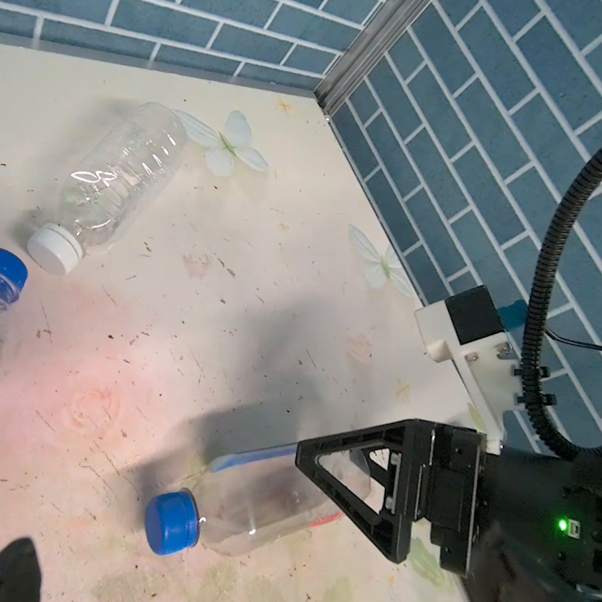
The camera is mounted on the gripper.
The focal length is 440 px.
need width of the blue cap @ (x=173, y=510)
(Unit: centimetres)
3.2 cm.
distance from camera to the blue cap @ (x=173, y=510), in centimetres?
27.0 cm.
